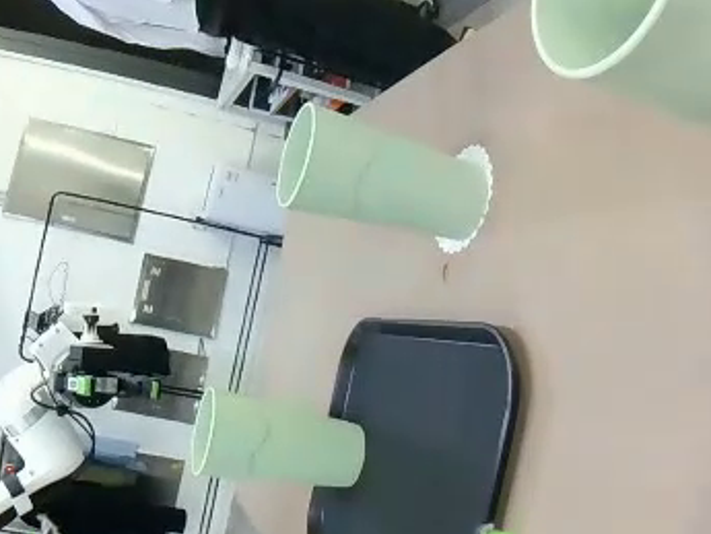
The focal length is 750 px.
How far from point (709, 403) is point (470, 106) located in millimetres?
403

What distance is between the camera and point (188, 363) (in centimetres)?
421.1

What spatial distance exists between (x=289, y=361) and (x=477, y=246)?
48.6 centimetres

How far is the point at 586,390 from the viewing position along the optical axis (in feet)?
1.44

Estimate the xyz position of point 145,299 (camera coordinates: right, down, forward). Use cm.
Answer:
(-120.2, 18.1, 417.3)

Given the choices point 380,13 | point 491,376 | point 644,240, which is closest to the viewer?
point 644,240

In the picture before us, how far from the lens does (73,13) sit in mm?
2399

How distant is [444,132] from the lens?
724 millimetres

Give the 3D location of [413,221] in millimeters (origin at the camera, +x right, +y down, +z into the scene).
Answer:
(48, -38, 620)

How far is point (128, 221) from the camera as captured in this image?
13.707ft

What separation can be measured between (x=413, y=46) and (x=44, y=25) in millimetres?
2841

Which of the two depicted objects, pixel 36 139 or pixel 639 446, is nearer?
pixel 639 446

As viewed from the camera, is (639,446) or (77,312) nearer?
(639,446)

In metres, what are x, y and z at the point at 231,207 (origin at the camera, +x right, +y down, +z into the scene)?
(-0.707, -0.350, 4.271)

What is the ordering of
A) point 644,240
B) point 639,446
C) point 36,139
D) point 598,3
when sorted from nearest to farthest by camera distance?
point 598,3 < point 639,446 < point 644,240 < point 36,139

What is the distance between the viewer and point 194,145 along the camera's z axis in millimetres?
4324

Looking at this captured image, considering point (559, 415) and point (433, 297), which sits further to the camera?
point (433, 297)

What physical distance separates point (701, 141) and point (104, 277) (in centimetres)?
407.2

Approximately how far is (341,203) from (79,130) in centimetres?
396.2

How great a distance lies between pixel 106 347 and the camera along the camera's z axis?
100.7 centimetres

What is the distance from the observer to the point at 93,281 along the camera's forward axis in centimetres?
410.1

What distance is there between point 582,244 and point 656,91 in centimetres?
25.0

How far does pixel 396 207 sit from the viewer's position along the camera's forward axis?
1.988ft
